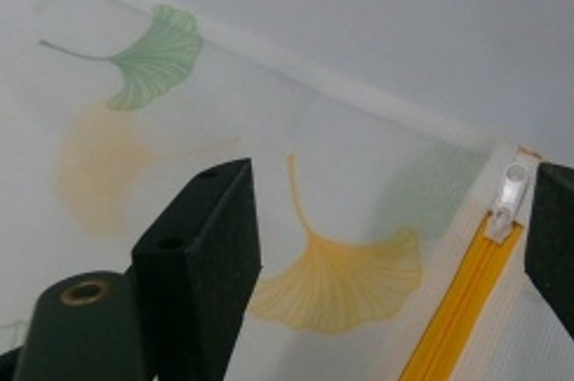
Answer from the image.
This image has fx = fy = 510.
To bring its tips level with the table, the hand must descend 0.05 m.
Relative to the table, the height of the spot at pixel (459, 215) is 0.00 m.
